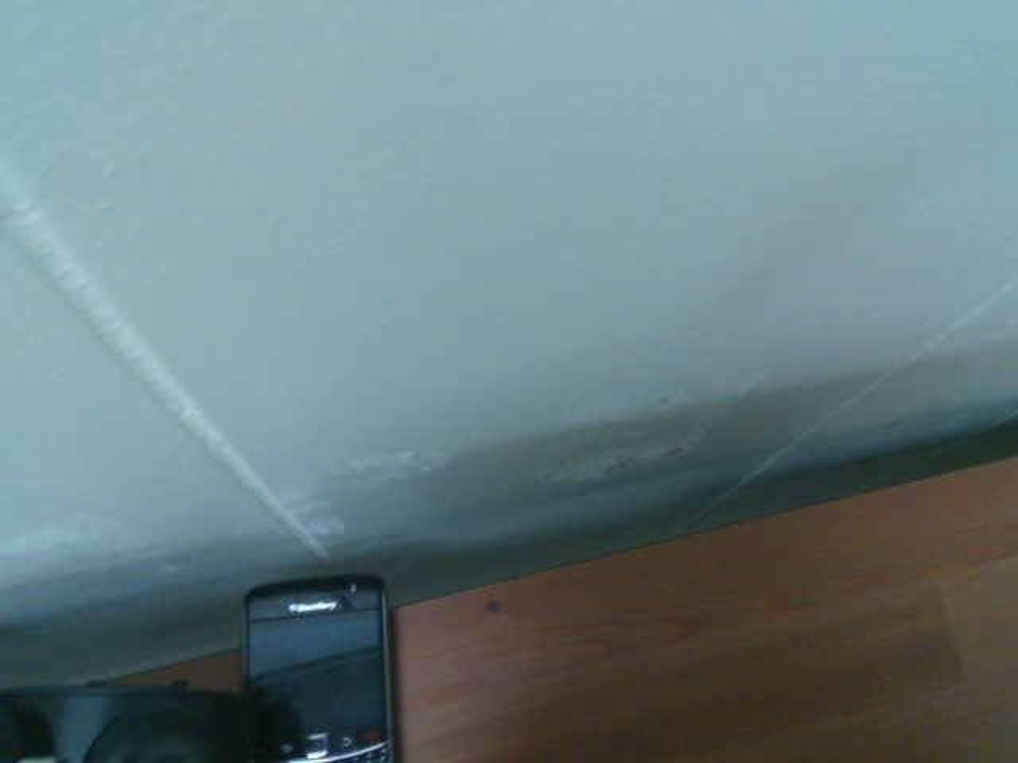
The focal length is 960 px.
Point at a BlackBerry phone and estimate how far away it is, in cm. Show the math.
Position in the image: (318, 668)
Endpoints: (245, 674), (388, 668)
Size in pixels = sqrt((388 - 245)^2 + (674 - 668)^2) = 143 px
Real size ≈ 5.7 cm
Depth = focal length * real size / size in pixels = 960 * 5.7 / 143 = 38.3 cm
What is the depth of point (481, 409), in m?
0.302
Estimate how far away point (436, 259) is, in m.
0.207
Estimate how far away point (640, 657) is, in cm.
41.2
